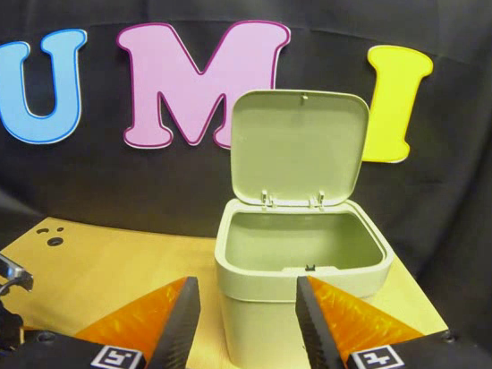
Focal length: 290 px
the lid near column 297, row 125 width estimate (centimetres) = 19.3
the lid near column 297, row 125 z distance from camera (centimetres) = 38.8
